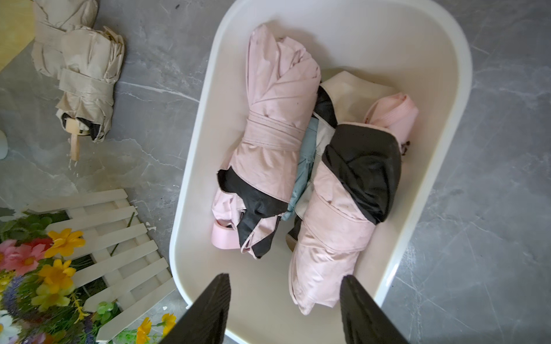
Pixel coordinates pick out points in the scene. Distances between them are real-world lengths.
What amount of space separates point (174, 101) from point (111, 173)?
0.643 feet

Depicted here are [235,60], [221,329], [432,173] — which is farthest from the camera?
[235,60]

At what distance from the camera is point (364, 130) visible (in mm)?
129

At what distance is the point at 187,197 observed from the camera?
0.17 meters

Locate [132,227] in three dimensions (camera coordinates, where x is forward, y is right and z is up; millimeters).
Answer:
(352, -250, -91)

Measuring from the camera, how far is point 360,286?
0.273ft

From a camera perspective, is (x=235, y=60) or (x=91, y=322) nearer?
(x=235, y=60)

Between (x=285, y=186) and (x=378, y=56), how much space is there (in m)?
0.12

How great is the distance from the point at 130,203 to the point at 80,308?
176 millimetres

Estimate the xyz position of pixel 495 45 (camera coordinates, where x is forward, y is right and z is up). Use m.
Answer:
(0.197, 0.229, 0.123)

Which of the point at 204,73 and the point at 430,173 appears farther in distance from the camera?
the point at 204,73

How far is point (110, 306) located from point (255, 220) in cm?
24.7

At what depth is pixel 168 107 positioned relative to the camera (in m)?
0.34

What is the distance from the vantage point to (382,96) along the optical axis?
0.562 ft

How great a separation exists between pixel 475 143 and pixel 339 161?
188mm

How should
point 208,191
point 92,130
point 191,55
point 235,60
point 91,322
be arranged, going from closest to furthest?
1. point 235,60
2. point 208,191
3. point 91,322
4. point 191,55
5. point 92,130

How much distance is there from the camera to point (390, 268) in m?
0.12

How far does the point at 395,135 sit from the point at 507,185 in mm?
187

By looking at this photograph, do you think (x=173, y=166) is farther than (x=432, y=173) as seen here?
Yes

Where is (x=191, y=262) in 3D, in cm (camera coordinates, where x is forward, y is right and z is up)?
(18.1, -7.6, -7.8)

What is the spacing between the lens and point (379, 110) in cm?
13.6

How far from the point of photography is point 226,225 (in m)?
0.20

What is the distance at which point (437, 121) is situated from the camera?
4.46 inches
